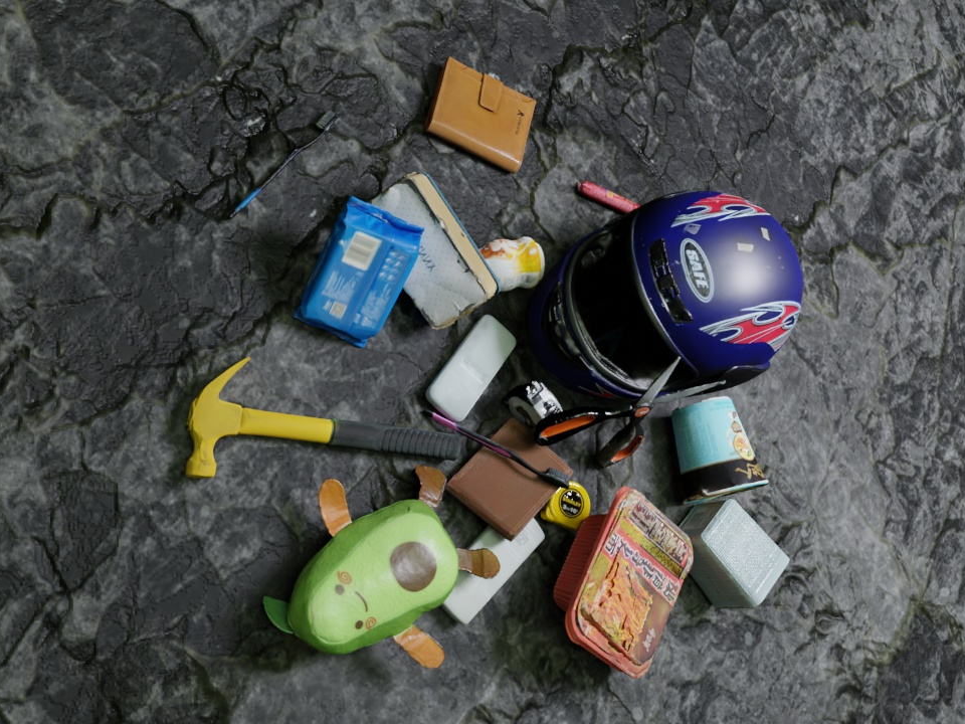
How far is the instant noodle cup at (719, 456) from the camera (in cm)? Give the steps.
Edges: (702, 400), (727, 494)
Real size ≈ 12.6 cm
Size in the image = √((727 − 702)² + (494 − 400)²) = 97 px
Focal length ≈ 920 px
Depth = focal length × real size ÷ size in the image = 920 × 12.6 ÷ 97 = 119.5 cm
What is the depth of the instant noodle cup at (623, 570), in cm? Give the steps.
Edges: (652, 504), (591, 653)
Real size ≈ 18.9 cm
Size in the image = √((652 − 591)² + (653 − 504)²) = 161 px
Depth = focal length × real size ÷ size in the image = 920 × 18.9 ÷ 161 = 108.0 cm
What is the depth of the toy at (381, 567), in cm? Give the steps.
Edges: (427, 465), (332, 654)
Real size ≈ 22.1 cm
Size in the image = √((427 − 332)² + (654 − 465)²) = 212 px
Depth = focal length × real size ÷ size in the image = 920 × 22.1 ÷ 212 = 95.9 cm
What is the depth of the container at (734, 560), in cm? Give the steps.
Edges: (687, 512), (766, 597)
Real size ≈ 14.7 cm
Size in the image = √((766 − 687)² + (597 − 512)²) = 116 px
Depth = focal length × real size ÷ size in the image = 920 × 14.7 ÷ 116 = 116.6 cm
